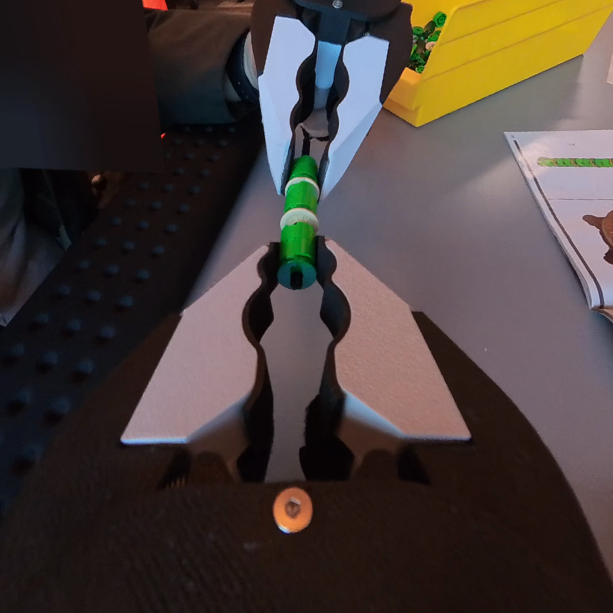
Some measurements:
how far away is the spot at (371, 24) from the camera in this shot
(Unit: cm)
18.2 cm
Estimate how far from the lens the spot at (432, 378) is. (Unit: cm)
7.8 cm
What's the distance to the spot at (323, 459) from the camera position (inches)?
7.0 in
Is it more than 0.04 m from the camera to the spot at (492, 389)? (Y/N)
Y
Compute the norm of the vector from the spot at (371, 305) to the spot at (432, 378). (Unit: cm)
2.8 cm
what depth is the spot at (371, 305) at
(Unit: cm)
9.9 cm
